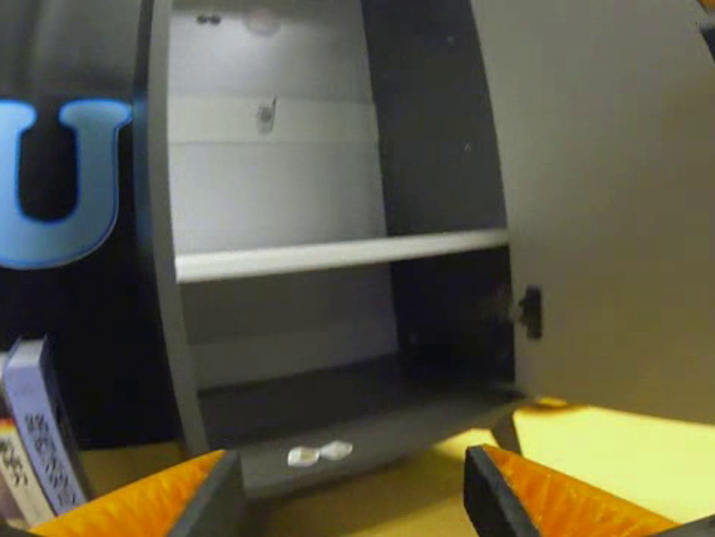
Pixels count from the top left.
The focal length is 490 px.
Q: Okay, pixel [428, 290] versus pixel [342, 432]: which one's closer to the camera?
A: Pixel [342, 432]
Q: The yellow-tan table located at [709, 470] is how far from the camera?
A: 0.418 meters
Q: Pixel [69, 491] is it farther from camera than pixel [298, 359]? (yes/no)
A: No
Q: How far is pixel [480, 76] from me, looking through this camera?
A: 0.490 meters
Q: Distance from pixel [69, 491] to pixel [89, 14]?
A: 0.840 meters
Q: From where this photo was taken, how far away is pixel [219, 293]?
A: 0.616 meters
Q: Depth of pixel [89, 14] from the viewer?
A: 0.640 meters
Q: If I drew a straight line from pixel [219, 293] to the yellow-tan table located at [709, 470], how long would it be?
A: 0.697 meters
